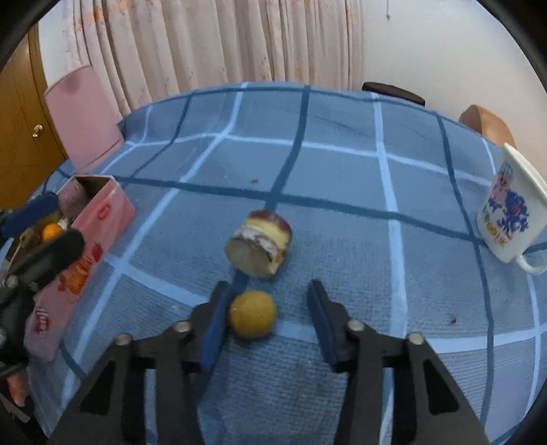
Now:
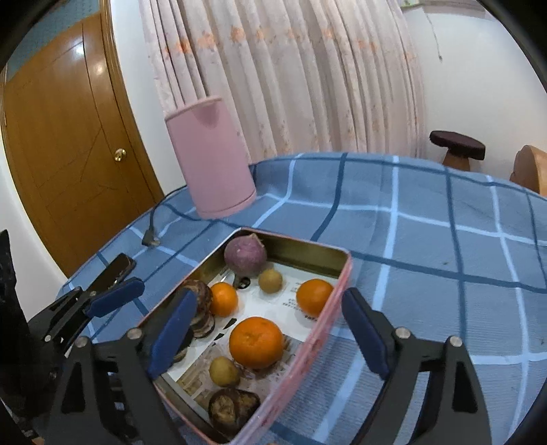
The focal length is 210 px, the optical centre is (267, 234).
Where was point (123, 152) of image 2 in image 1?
[40, 128]
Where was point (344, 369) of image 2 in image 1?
[97, 294]
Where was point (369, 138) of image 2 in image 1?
hidden
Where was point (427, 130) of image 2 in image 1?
[361, 82]
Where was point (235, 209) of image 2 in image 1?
[98, 161]
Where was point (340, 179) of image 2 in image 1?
[184, 114]
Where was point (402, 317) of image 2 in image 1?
[162, 244]
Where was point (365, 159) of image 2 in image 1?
[211, 91]
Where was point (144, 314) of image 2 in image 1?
hidden
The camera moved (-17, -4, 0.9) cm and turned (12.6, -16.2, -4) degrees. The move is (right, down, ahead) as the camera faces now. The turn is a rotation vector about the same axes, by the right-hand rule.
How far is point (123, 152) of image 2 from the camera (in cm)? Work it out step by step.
Same point in image 1: (40, 128)
Lens distortion: too large to triangulate
Depth by eye ≈ 80.3 cm
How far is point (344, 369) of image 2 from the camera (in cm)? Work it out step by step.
Same point in image 1: (97, 294)
Lens distortion: too large to triangulate
Depth by eye ≈ 14.0 cm
